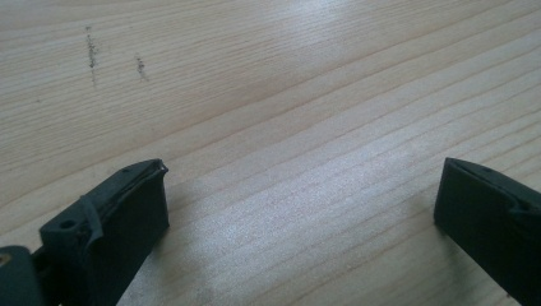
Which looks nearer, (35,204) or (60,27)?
(35,204)

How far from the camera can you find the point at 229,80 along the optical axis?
0.13 m

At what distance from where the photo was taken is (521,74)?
0.13 metres

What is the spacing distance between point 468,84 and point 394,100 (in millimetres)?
37

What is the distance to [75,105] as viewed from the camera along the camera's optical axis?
0.12 m

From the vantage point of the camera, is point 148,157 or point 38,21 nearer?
point 148,157

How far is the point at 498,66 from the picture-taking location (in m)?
0.13

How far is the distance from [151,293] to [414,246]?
8.9cm

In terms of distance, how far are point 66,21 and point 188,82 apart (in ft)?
0.26

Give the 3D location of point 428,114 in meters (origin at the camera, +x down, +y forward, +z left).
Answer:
(-0.017, 0.119, -0.068)

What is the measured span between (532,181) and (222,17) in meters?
0.15

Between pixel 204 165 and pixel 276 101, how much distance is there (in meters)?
0.04

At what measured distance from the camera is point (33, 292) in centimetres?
4.4

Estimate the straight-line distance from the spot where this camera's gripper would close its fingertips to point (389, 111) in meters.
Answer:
0.05

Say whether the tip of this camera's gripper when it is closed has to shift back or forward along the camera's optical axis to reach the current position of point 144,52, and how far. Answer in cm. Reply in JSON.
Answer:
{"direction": "forward", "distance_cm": 2.0}

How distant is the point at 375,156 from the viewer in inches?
4.34

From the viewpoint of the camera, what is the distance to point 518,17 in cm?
14.4

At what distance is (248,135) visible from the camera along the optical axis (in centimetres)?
11.4

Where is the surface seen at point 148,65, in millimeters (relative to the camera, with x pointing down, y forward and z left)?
(-41, 130, 57)

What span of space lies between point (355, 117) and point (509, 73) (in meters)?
0.08

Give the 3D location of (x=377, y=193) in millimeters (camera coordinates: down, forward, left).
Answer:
(15, 104, -40)

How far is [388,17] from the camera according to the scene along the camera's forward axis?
14.5cm

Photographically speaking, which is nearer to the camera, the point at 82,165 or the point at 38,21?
the point at 82,165

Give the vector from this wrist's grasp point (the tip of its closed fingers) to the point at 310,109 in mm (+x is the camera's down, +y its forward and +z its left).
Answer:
(-27, 6, -8)

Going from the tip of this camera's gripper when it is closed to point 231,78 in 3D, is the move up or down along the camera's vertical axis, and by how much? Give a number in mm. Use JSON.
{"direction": "up", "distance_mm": 42}
